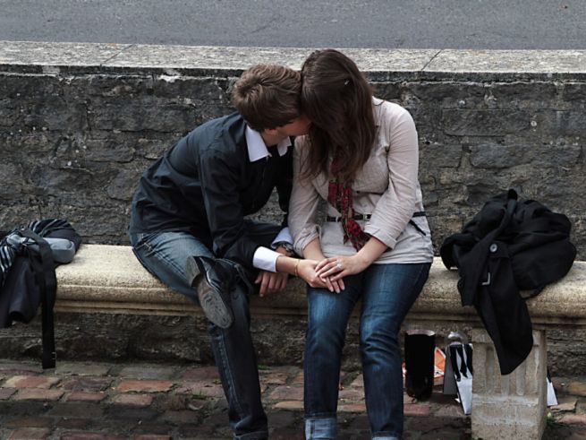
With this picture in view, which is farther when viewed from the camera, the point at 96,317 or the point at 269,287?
the point at 96,317

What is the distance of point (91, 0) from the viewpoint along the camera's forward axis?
15.3 meters

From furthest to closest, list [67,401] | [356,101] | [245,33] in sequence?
[245,33] > [67,401] > [356,101]

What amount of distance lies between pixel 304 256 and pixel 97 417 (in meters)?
1.27

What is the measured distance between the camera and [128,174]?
10278 millimetres

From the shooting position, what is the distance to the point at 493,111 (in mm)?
9690

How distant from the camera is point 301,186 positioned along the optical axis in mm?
8375

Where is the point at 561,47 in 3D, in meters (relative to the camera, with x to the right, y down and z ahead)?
(1.46, -0.93, 13.09)

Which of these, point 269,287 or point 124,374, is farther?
point 124,374

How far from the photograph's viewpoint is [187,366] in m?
10.6

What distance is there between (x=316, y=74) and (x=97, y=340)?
3.31 metres

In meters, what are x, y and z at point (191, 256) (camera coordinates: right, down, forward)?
(-0.34, 0.12, 8.00)

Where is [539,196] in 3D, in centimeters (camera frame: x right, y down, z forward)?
(100, -9, 982)

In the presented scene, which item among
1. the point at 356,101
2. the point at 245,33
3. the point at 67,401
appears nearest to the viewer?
the point at 356,101

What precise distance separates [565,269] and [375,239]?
2.17 feet

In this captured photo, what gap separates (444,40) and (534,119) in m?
3.92

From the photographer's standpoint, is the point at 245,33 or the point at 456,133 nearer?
the point at 456,133

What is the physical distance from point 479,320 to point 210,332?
93cm

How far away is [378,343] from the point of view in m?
7.76

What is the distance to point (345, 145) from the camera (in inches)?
313

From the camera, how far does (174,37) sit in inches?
552

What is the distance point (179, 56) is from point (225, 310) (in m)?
2.76

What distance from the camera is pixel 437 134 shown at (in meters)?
9.84
